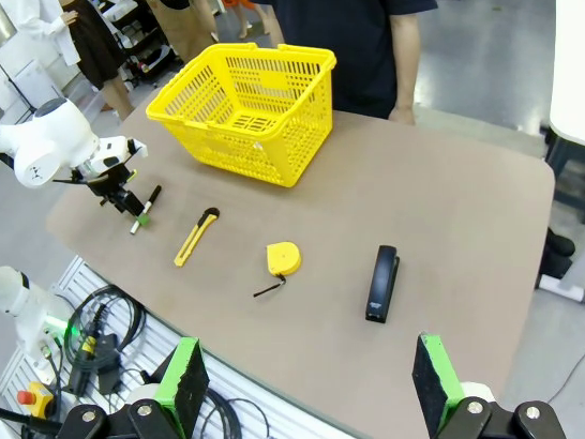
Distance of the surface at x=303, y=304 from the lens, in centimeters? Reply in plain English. The surface at x=303, y=304 appears at a camera distance of 64.2 cm.
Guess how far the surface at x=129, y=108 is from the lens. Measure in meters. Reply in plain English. The distance between the lens and the surface at x=129, y=108 is 2.574 m.
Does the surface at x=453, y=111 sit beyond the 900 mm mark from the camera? Yes
